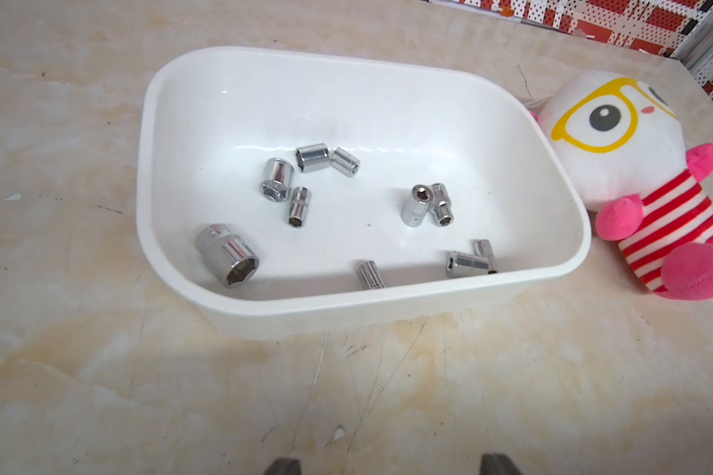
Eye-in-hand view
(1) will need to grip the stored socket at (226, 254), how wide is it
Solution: The stored socket at (226, 254) is roughly 0.9 in across.
